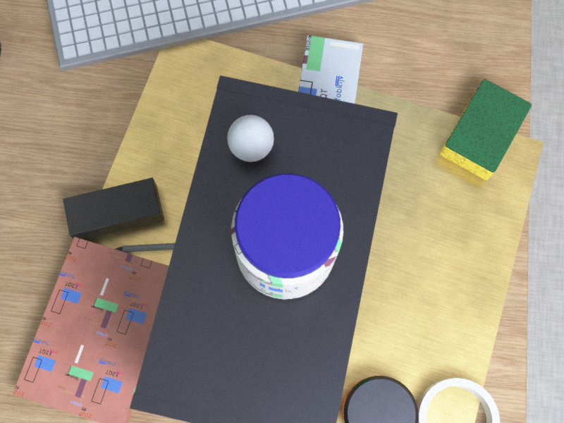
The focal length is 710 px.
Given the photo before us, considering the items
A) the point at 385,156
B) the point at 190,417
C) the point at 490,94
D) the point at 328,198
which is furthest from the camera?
the point at 490,94

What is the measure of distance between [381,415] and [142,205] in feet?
1.228

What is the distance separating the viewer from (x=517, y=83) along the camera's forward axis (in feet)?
3.118

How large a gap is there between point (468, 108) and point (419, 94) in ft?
0.248

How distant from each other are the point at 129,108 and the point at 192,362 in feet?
1.414

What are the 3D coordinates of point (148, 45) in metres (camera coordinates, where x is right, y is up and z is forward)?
(-0.178, 0.221, 0.944)

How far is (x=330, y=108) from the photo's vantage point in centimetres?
68.5

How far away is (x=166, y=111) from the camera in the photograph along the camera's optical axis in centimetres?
93.2

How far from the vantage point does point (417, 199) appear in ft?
2.965

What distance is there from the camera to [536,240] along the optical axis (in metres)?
1.614

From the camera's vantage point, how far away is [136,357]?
821mm

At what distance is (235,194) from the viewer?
0.662 m

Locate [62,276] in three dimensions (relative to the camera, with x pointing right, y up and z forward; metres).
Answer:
(-0.262, -0.077, 0.846)

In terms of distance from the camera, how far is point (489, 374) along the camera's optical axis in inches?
33.45

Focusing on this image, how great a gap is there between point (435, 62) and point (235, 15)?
276 millimetres

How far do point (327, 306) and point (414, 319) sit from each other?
10.34 inches

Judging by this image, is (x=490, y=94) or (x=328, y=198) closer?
(x=328, y=198)

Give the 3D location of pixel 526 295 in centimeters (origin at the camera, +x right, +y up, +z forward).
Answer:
(30.1, -10.3, 87.5)

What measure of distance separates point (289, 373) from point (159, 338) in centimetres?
11.8

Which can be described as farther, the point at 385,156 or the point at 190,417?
the point at 385,156

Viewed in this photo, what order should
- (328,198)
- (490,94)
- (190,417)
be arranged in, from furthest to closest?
(490,94)
(190,417)
(328,198)

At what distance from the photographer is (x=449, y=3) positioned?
98.1 cm
